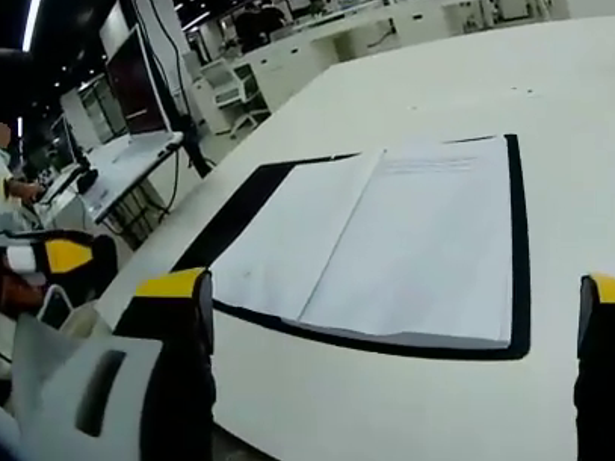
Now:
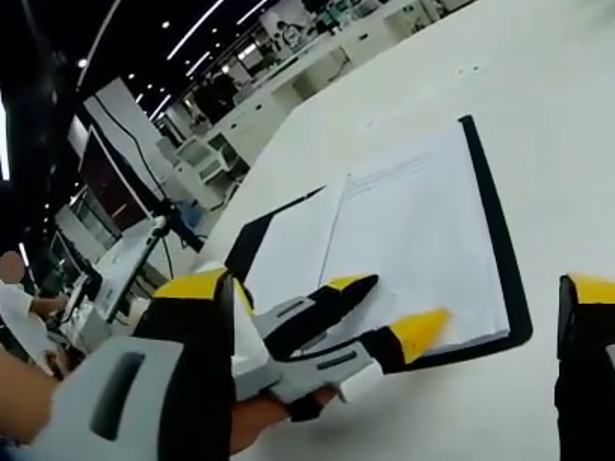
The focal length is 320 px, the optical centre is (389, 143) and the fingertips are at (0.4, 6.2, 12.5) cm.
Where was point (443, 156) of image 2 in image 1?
[484, 165]
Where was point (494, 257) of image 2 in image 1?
[512, 275]
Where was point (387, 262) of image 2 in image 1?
[408, 250]
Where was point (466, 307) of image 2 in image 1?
[476, 311]
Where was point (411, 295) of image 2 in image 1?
[425, 289]
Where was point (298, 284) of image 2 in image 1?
[312, 242]
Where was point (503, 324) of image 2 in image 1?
[506, 335]
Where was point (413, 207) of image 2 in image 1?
[445, 205]
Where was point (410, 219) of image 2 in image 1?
[439, 216]
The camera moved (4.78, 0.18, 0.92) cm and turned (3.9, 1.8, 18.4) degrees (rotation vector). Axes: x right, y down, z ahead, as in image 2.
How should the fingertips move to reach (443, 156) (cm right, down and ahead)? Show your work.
Match in image 1: (484, 165)
Lens distortion: too large to triangulate
Estimated depth ≈ 38.3 cm
Right of the camera = (x - centre x) * depth / focal length = (443 - 389) * 38.3 / 320 = 6.5 cm
Down from the camera = (y - centre y) * depth / focal length = (156 - 143) * 38.3 / 320 = 1.6 cm
From the fingertips = (right, down, depth) - fingertips = (6.5, 1.6, 38.3) - (0.4, 6.2, 12.5) = (6.1, -4.6, 25.8) cm
Between the fingers? no
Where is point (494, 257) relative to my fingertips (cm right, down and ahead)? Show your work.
Match in image 1: (512, 275)
Lens distortion: too large to triangulate
Estimated depth ≈ 23.1 cm
Right of the camera ≈ 8.3 cm
Down from the camera ≈ 9.0 cm
From the fingertips = (right, down, depth) - fingertips = (8.3, 9.0, 23.1) - (0.4, 6.2, 12.5) = (7.9, 2.8, 10.6) cm
Between the fingers? no
